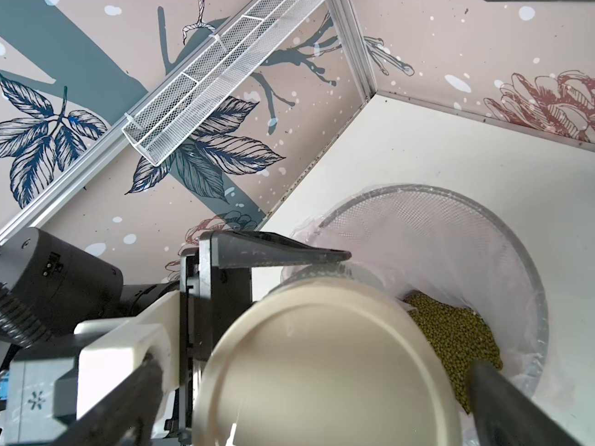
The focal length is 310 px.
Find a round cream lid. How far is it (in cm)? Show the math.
Position in the image: (326, 391)
Edge pixels: (202, 378), (447, 378)
Span in pixels = 447 − 202 = 245 px
Physical span ≈ 7.3 cm
Distance = focal length × physical span ÷ span in pixels = 310 × 7.3 ÷ 245 = 9.2 cm
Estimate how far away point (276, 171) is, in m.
0.84
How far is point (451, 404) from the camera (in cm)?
8.8
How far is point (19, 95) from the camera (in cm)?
47.2
